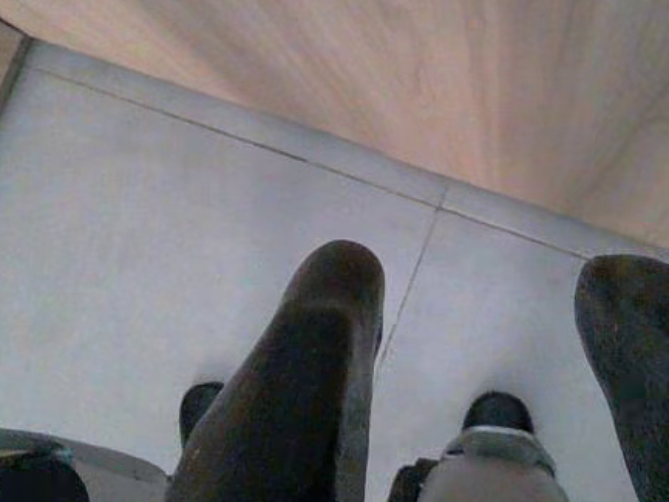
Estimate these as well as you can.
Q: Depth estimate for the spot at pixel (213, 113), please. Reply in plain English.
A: From the viewpoint of this photo, the spot at pixel (213, 113) is 27.7 in away.
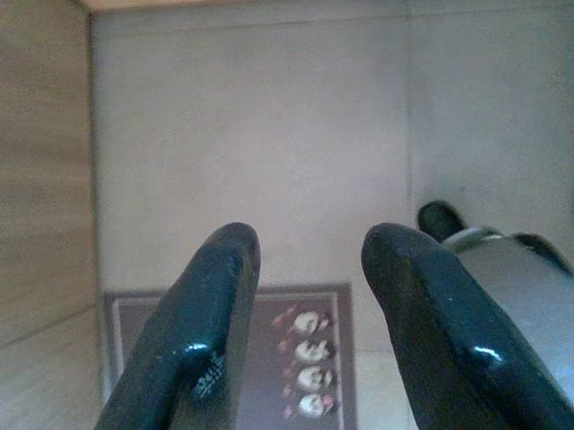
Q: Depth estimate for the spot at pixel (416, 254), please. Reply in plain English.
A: From the viewpoint of this photo, the spot at pixel (416, 254) is 2.9 in away.
